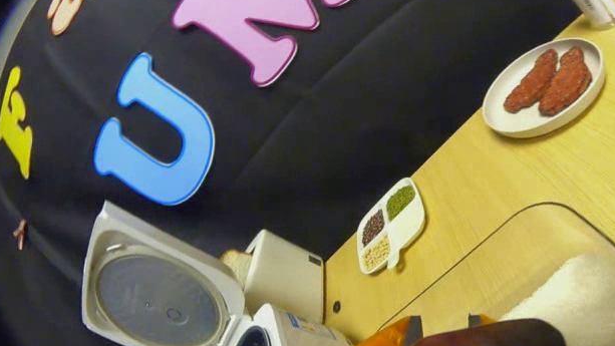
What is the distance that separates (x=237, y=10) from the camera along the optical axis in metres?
0.56

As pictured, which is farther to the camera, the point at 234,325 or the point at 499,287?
the point at 234,325

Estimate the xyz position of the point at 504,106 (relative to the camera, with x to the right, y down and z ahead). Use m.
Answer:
(0.299, -0.124, 0.424)

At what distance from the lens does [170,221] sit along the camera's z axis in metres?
0.74

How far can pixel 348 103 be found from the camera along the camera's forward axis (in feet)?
2.03

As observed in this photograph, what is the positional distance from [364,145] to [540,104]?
0.37m

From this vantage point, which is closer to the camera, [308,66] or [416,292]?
[416,292]

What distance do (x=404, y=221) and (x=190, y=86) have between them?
0.52m

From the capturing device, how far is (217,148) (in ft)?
2.23

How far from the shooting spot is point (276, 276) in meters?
0.57

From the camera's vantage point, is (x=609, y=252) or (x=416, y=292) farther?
(x=416, y=292)

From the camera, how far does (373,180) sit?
682 mm

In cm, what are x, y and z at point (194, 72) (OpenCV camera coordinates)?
(-25.5, -22.2, 61.6)

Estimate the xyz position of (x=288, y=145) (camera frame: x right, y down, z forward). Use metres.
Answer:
(-0.041, -0.062, 0.666)

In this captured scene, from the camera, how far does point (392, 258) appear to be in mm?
458

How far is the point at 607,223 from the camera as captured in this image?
0.617ft

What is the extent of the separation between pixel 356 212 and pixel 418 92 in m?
0.33

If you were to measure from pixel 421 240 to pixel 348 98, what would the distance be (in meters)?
0.34

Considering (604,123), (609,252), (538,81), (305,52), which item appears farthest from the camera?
(305,52)

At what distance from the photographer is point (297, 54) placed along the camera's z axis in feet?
1.93

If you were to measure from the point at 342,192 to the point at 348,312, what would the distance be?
29.7 centimetres

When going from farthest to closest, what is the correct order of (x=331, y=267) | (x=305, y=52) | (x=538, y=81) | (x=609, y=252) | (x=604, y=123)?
(x=331, y=267)
(x=305, y=52)
(x=538, y=81)
(x=604, y=123)
(x=609, y=252)

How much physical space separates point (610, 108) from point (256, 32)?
609 mm
